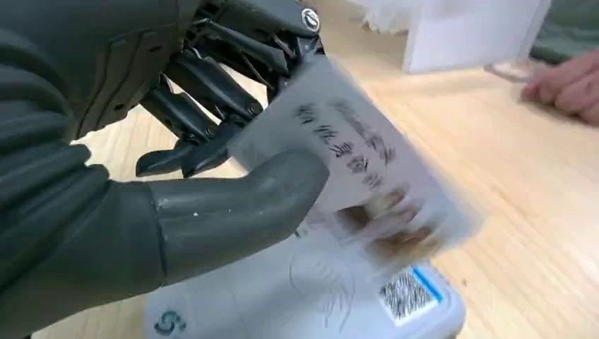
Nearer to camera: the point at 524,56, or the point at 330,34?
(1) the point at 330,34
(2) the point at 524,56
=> (2) the point at 524,56
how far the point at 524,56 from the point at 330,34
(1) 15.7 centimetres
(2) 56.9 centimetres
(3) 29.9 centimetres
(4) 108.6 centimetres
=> (3) 29.9 centimetres
